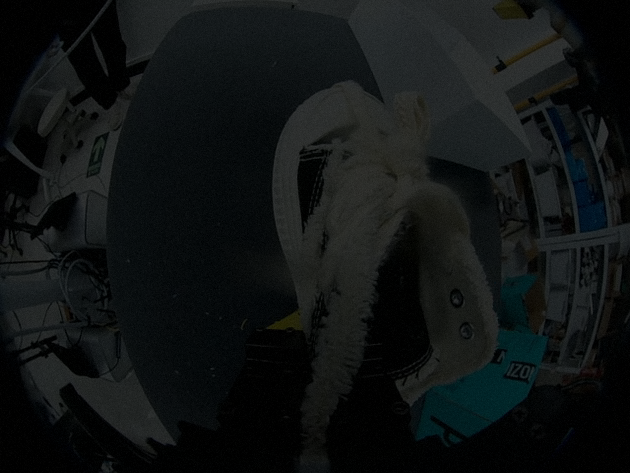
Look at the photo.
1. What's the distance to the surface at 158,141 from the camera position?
0.163m
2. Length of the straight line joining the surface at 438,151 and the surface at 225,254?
0.312m
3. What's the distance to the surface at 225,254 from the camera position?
0.178m
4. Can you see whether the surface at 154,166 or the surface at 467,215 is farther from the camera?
the surface at 467,215
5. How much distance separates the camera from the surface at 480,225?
0.309m
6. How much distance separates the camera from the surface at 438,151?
0.255m
